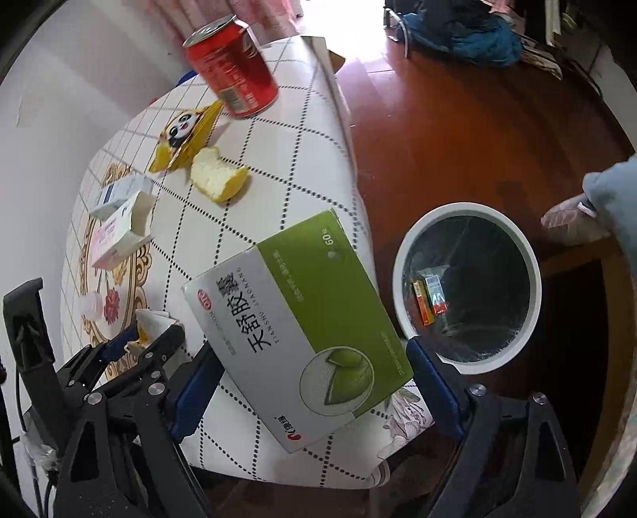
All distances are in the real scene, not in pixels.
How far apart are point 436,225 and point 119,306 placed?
0.453 metres

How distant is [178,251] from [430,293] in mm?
469

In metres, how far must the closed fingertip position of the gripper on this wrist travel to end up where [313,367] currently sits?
0.032

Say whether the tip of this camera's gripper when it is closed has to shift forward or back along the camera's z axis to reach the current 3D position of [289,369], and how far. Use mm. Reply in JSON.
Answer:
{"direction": "back", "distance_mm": 33}

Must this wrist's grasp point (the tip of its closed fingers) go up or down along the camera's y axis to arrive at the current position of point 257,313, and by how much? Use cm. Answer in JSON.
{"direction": "up", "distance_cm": 1.9}

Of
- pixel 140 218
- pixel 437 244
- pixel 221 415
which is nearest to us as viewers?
pixel 221 415

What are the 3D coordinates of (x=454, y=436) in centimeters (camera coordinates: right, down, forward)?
(4.8, 5.6, 6.0)

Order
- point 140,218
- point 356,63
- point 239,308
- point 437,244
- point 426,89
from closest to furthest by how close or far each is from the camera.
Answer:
1. point 239,308
2. point 140,218
3. point 437,244
4. point 426,89
5. point 356,63

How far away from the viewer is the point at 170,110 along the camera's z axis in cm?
27.8

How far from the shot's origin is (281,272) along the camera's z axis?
0.099 metres

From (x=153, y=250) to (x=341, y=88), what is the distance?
2.870ft

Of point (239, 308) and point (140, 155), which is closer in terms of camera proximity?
point (239, 308)

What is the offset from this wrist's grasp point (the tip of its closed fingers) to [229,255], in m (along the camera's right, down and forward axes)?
(-0.070, -0.049, 0.062)

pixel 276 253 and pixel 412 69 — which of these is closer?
pixel 276 253

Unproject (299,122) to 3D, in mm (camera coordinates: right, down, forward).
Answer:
(-15, -140, 203)

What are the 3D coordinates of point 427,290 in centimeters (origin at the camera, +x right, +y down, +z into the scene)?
(23.8, 4.2, 48.7)

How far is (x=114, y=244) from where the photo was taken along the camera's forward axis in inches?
8.53

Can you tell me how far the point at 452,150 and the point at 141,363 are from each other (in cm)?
81.6

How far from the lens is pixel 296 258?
0.101 meters

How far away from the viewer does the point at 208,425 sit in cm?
18.1

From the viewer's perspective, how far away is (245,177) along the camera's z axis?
0.634 feet

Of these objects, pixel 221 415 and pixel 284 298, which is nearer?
pixel 284 298

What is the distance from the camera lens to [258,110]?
213mm

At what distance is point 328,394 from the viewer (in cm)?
9.7

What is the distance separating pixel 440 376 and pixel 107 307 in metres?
0.359

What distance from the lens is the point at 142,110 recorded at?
709mm

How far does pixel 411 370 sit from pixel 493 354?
10.57 inches
